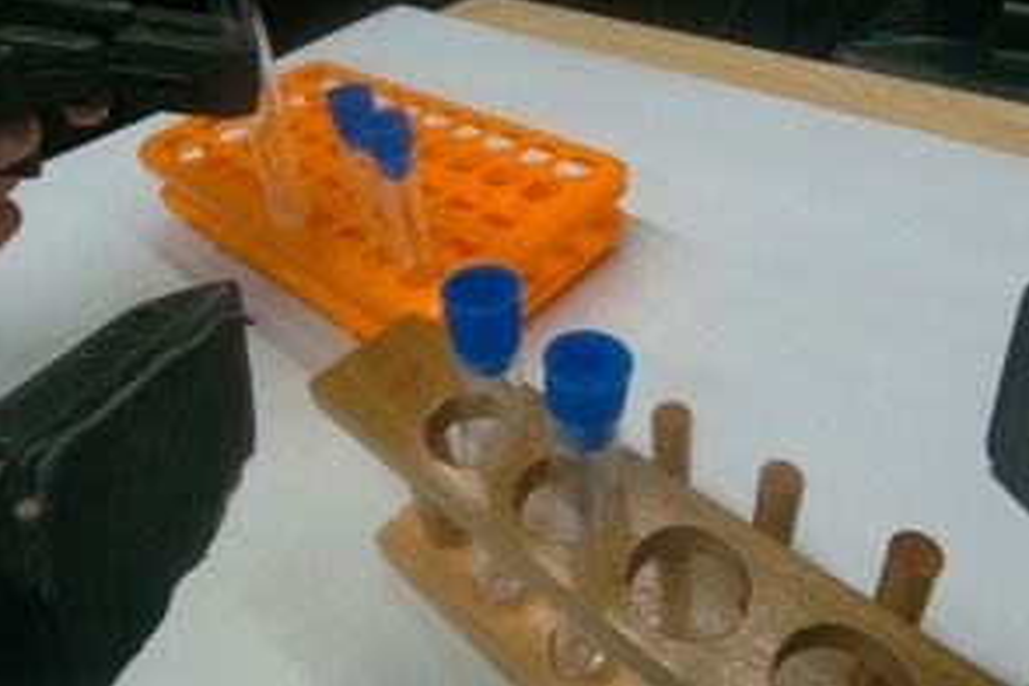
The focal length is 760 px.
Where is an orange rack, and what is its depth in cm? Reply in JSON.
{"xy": [523, 190], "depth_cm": 32.5}
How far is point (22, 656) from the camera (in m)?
0.056
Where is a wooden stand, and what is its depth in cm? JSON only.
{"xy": [705, 603], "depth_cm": 14.8}
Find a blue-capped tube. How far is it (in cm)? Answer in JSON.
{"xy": [386, 124], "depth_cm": 24.3}
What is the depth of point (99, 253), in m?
0.413
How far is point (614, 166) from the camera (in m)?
0.329
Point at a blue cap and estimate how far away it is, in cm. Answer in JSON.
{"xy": [484, 288], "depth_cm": 15.5}
